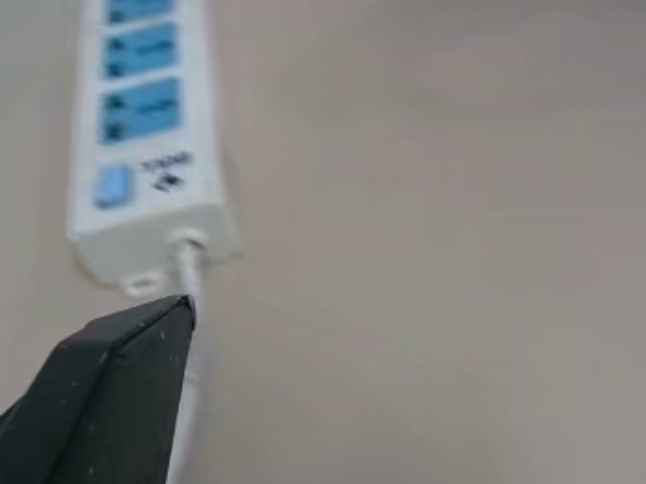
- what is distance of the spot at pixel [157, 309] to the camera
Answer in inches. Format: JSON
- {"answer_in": 3.8}
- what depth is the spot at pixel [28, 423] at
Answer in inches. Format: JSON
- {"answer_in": 2.6}
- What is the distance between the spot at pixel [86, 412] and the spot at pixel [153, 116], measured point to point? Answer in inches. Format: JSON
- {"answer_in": 8.9}
